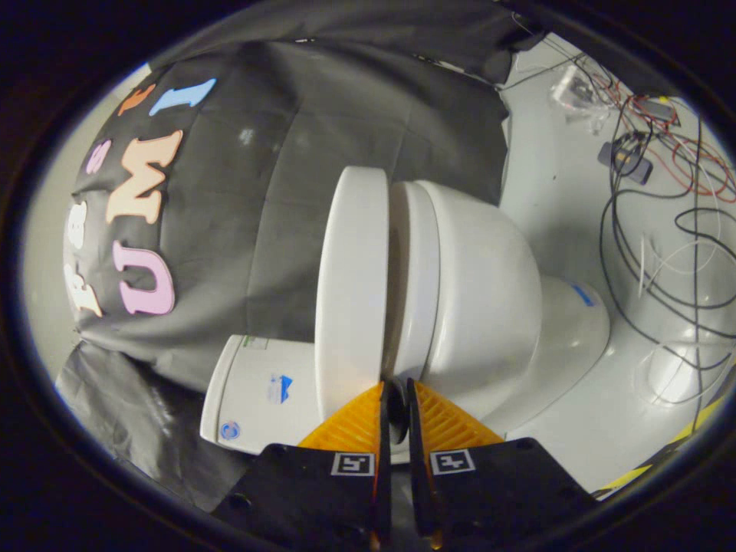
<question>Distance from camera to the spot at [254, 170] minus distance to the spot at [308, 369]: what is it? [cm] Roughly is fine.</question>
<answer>12 centimeters</answer>
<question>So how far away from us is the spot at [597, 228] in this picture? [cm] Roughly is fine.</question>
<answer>30 centimeters</answer>
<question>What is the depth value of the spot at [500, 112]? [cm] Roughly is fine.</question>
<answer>56 centimeters</answer>
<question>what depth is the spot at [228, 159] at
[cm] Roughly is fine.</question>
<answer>57 centimeters</answer>
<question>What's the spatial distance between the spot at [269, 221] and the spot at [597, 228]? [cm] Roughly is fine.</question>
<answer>76 centimeters</answer>
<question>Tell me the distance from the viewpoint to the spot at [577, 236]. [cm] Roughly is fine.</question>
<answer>35 centimeters</answer>
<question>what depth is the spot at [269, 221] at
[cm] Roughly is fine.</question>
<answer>64 centimeters</answer>
